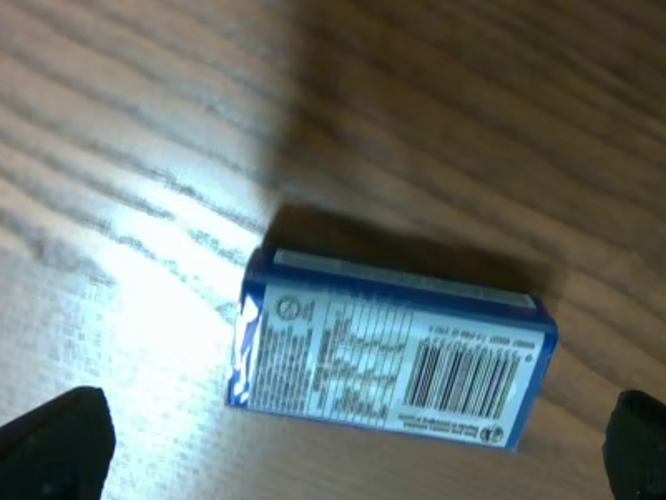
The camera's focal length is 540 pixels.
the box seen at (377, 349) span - 0.075 meters
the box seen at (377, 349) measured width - 0.040 meters
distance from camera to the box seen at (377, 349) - 0.129 meters
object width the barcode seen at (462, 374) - 0.024 meters
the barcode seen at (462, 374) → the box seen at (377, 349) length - 0.022 meters
